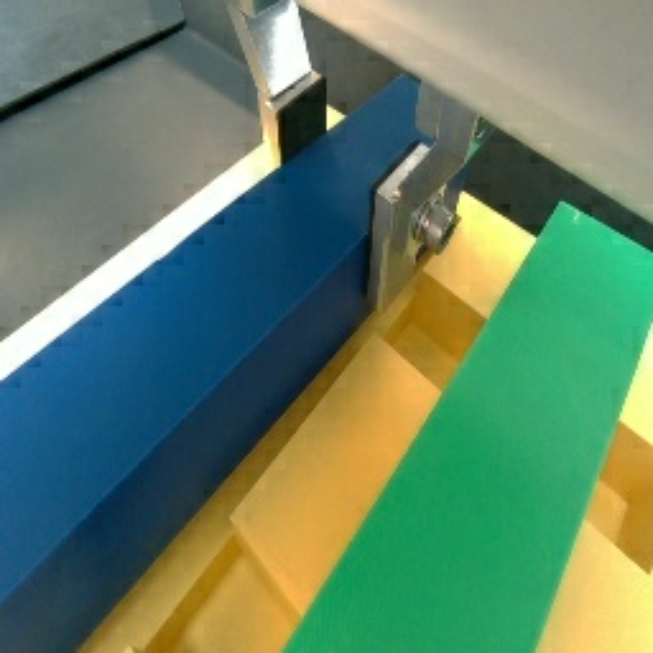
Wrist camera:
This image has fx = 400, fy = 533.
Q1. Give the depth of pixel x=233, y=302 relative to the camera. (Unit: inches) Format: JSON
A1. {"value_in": 4.6}

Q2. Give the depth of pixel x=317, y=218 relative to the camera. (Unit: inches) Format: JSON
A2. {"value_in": 5.3}

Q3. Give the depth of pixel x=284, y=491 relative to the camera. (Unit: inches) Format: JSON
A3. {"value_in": 4.7}

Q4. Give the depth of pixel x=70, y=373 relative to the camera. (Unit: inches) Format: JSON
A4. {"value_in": 4.1}

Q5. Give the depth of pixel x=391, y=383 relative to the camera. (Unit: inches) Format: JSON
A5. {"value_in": 5.4}

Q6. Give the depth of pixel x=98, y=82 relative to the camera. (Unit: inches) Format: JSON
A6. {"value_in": 13.3}

